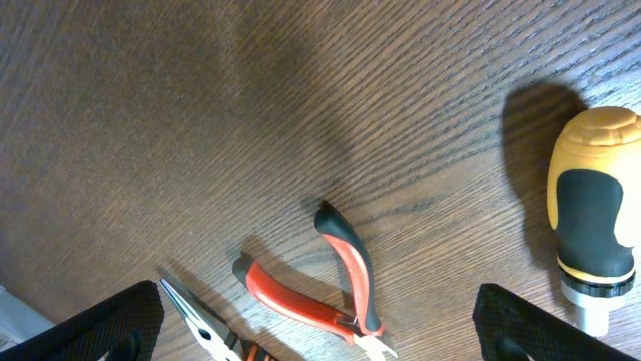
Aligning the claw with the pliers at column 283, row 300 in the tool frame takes 1 in left and 3 in down.
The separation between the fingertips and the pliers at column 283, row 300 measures 4 in.
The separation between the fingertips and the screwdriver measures 4 in.
